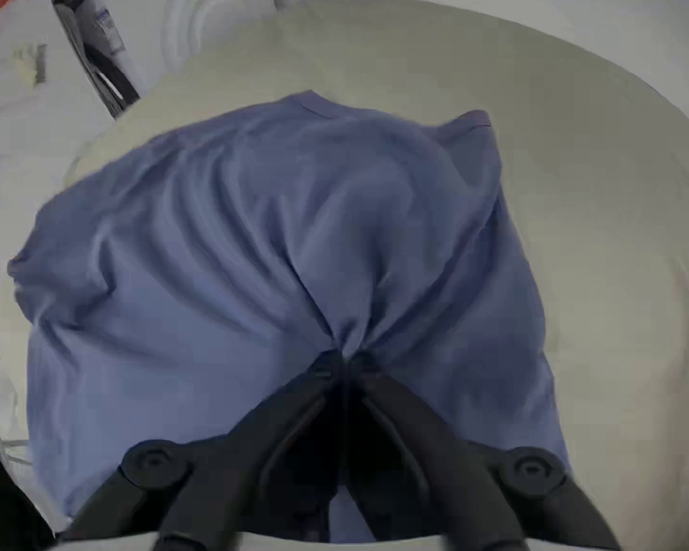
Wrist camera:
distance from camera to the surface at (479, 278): 13.6 cm
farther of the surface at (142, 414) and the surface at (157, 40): the surface at (157, 40)
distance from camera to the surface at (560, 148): 16.1 cm
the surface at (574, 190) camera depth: 14.4 cm
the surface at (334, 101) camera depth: 20.1 cm
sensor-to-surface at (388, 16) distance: 34.7 cm
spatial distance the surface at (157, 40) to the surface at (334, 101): 53.6 cm
